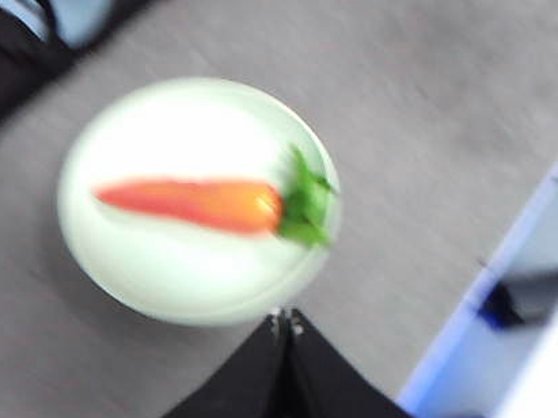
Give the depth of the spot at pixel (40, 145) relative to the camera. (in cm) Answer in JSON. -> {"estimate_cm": 51.5}
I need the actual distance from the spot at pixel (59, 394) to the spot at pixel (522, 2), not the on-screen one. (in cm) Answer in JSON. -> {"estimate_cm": 53.1}
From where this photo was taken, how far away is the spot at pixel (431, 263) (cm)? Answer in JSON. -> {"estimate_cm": 46.3}
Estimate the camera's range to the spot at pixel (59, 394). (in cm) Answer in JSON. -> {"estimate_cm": 42.0}
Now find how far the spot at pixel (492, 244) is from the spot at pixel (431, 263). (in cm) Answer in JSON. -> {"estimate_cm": 5.1}
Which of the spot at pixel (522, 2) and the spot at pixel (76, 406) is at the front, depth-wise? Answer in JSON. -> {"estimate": "spot at pixel (76, 406)"}
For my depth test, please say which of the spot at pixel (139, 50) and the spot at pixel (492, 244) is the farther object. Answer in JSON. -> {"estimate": "spot at pixel (139, 50)"}
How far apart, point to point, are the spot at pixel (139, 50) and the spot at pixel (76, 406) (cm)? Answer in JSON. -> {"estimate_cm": 31.3}
